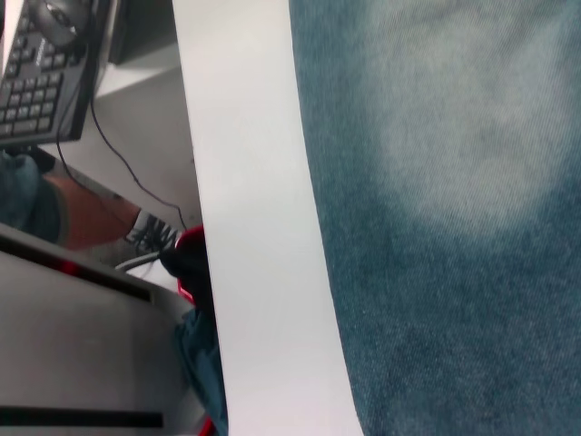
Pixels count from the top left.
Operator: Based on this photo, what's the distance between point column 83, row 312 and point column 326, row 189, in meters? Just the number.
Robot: 0.364
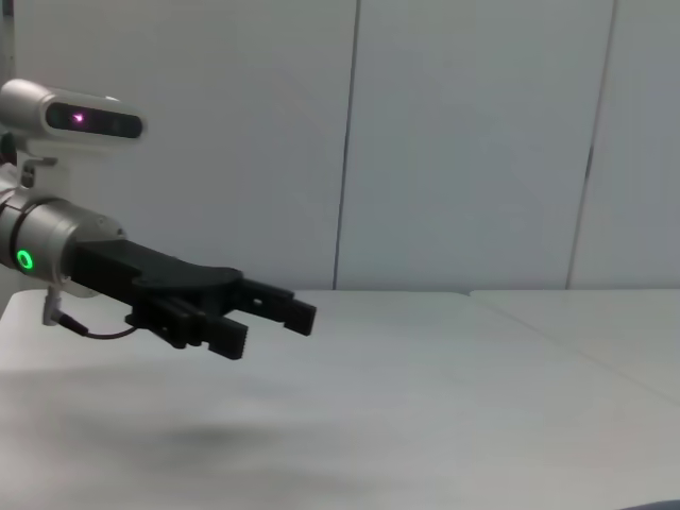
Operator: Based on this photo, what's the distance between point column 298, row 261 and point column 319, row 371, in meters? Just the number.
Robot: 0.313
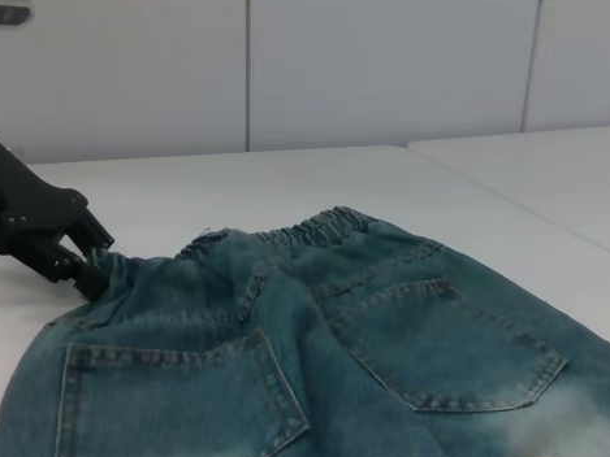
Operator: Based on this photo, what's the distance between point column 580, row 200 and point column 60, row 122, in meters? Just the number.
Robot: 0.565
